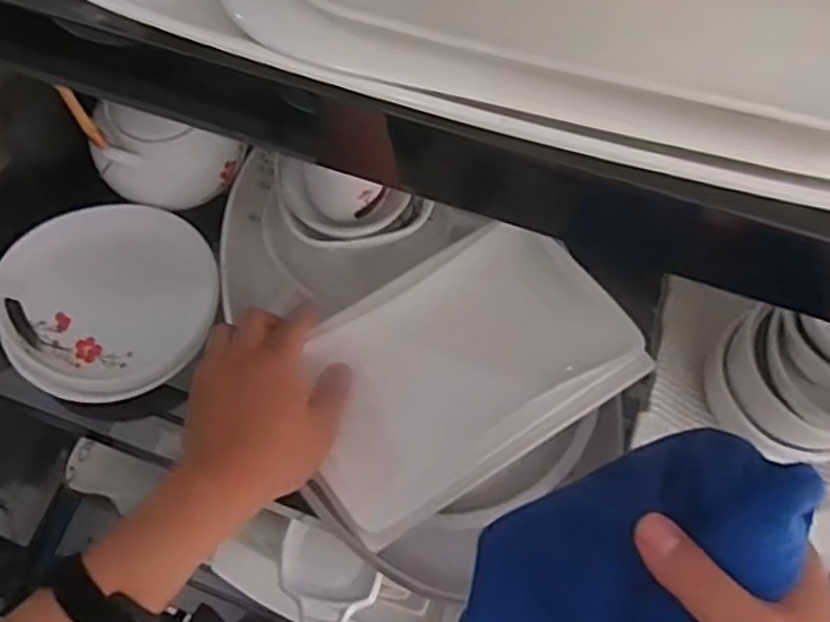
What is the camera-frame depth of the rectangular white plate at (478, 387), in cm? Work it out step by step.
Edges: (319, 482), (609, 296)
Real size across the line of sight ≈ 24.1 cm
Size in the image = sqrt((609 - 319)^2 + (482 - 296)^2) = 345 px
Focal length ≈ 760 px
Depth = focal length * real size / size in the image = 760 * 24.1 / 345 = 53.1 cm
